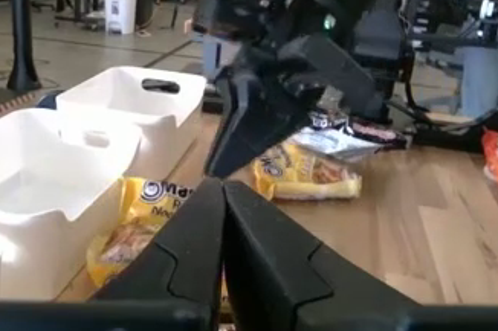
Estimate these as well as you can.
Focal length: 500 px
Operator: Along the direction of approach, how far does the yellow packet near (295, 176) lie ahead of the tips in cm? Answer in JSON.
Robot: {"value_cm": 38.1}
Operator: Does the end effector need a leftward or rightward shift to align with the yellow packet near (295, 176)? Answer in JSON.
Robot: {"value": "right"}
